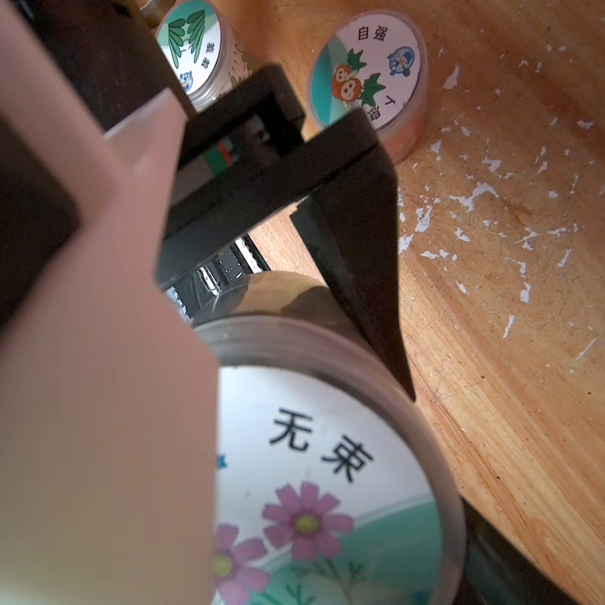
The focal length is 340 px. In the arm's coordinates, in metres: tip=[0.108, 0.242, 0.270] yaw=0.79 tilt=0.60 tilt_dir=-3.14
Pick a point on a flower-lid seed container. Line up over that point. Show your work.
Flower-lid seed container: at (368, 74)
Going straight down, the gripper lands at: (381, 338)
Error right in the image ≈ -0.001 m
Error up in the image ≈ 0.187 m
Image right, in the arm's axes = (cos(yaw), sin(yaw)) = (cos(0.79), sin(0.79)) = (0.704, 0.710)
Image up, in the arm's axes = (-sin(yaw), cos(yaw)) = (-0.710, 0.704)
Move = error right × image right + error up × image up = -0.001 × (0.704, 0.710) + 0.187 × (-0.710, 0.704) = (-0.133, 0.131) m
Goal = tip + move = (0.108, 0.242) + (-0.133, 0.131) = (-0.025, 0.373) m
Length of the move = √((-0.133)² + 0.131²) = 0.187 m
Lined up before moving (within 0.02 m)? 0.187 ≥ 0.02, so no
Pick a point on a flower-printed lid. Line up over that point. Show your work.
Flower-printed lid: at (189, 32)
Going straight down, the gripper lands at: (381, 338)
Error right in the image ≈ -0.157 m
Error up in the image ≈ 0.257 m
Image right, in the arm's axes = (cos(yaw), sin(yaw)) = (cos(0.79), sin(0.79)) = (0.704, 0.710)
Image up, in the arm's axes = (-sin(yaw), cos(yaw)) = (-0.710, 0.704)
Move = error right × image right + error up × image up = -0.157 × (0.704, 0.710) + 0.257 × (-0.710, 0.704) = (-0.293, 0.069) m
Goal = tip + move = (0.108, 0.242) + (-0.293, 0.069) = (-0.185, 0.311) m
Length of the move = √((-0.293)² + 0.069²) = 0.301 m
Lined up before moving (within 0.02 m)? 0.301 ≥ 0.02, so no
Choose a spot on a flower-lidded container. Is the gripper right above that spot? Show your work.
Flower-lidded container: at (209, 61)
Going straight down, the gripper lands at: (381, 338)
Error right in the image ≈ -0.135 m
Error up in the image ≈ 0.229 m
Image right, in the arm's axes = (cos(yaw), sin(yaw)) = (cos(0.79), sin(0.79)) = (0.704, 0.710)
Image up, in the arm's axes = (-sin(yaw), cos(yaw)) = (-0.710, 0.704)
Move = error right × image right + error up × image up = -0.135 × (0.704, 0.710) + 0.229 × (-0.710, 0.704) = (-0.258, 0.065) m
Goal = tip + move = (0.108, 0.242) + (-0.258, 0.065) = (-0.150, 0.307) m
Length of the move = √((-0.258)² + 0.065²) = 0.266 m
Lined up (within 0.02 m)? 0.266 ≥ 0.02, so no
